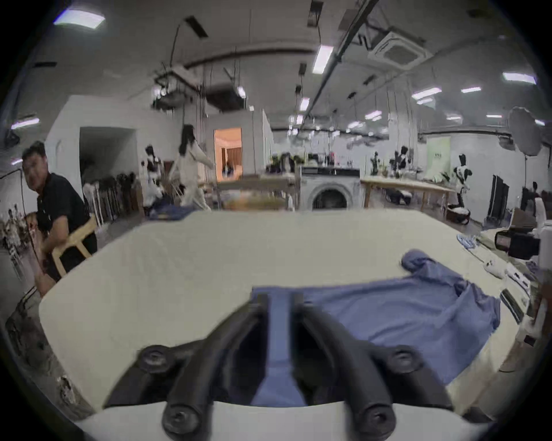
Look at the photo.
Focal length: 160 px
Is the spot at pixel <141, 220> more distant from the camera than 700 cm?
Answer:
no
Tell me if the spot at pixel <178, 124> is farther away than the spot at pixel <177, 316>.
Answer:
yes
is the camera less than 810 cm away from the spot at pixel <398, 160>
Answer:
yes
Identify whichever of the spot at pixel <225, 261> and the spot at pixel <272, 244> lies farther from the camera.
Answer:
the spot at pixel <272, 244>
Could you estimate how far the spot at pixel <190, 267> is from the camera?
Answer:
44.6 cm
